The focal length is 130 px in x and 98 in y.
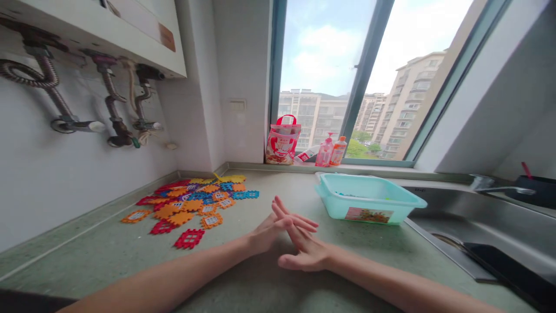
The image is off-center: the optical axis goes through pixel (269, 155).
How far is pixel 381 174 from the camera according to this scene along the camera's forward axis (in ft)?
2.425

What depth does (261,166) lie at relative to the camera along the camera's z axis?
30.72 inches

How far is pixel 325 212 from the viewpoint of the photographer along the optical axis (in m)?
0.436

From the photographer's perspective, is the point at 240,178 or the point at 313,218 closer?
the point at 313,218

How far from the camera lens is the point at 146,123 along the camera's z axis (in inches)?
17.15

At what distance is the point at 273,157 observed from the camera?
0.734 m

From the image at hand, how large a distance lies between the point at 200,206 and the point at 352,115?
35.45 inches

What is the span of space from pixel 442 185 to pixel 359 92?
0.775 meters

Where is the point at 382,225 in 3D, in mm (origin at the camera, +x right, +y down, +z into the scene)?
(335, 275, 397)

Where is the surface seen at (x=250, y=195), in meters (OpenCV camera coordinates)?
(-0.073, 0.209, 0.523)

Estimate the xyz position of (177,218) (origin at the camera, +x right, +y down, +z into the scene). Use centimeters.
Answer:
(-26.4, 24.4, 38.6)

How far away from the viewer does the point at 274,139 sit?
62.1 cm

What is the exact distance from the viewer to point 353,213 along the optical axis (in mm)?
389

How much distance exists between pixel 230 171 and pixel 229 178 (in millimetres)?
106

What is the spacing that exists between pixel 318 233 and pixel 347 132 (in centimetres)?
68.0

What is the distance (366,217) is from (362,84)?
0.776 m

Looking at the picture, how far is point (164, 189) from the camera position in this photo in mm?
534

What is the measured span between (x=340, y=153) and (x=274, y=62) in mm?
698

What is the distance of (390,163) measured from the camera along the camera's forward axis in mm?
856
